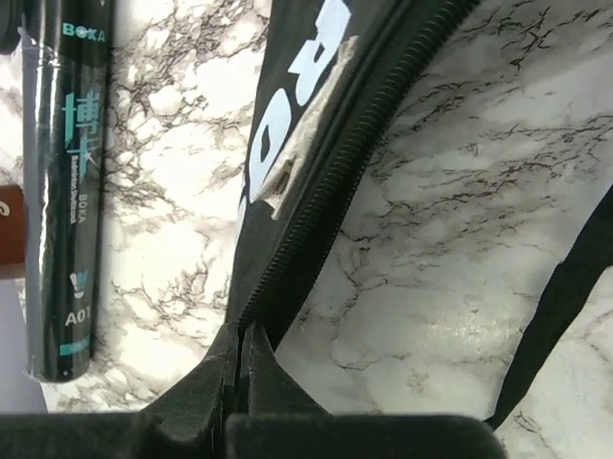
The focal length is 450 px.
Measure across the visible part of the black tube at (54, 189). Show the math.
True size ≈ 6.5 cm
Endpoints: (24, 188), (98, 192)
Size in pixels = √((98 - 24)² + (192 - 188)²) = 74 px
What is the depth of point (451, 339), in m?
0.262
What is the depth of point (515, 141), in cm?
22.1
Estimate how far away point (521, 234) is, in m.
0.228
